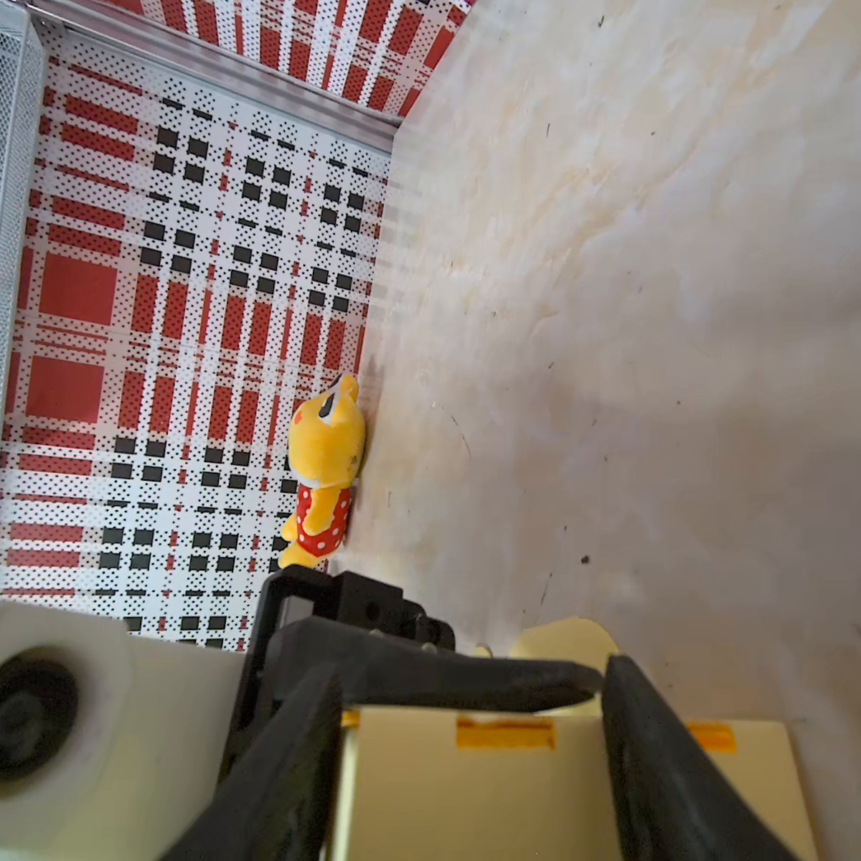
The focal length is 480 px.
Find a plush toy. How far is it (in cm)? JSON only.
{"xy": [326, 432], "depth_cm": 51.2}
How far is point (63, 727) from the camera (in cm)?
9.4
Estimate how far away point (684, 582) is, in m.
0.14
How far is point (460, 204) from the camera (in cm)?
37.4
